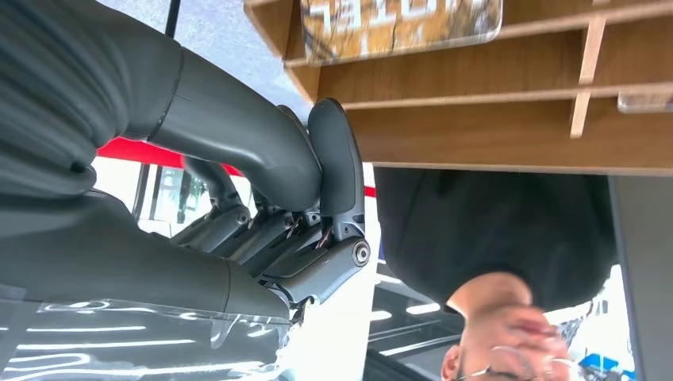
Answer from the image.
- If I drew a straight line from the spot at pixel (488, 20) to the spot at pixel (459, 33), how long would it be? Give it in cm. Number only.
= 0.6
- From where this photo was taken, how far away is the spot at pixel (393, 18)? Give it in cm. Number only.
= 8.1
- Judge whether the spot at pixel (459, 33) lies more than 15 cm away from the camera. Yes or no?
= No.
- Along the viewing direction, how far away is the spot at pixel (473, 36)? Give it in cm. Number only.
= 7.7
- Depth to the spot at pixel (438, 41), please. Give it in cm. Number only.
= 8.0
- is the camera less than 10 cm away from the spot at pixel (488, 20)
Yes or no?
= Yes.
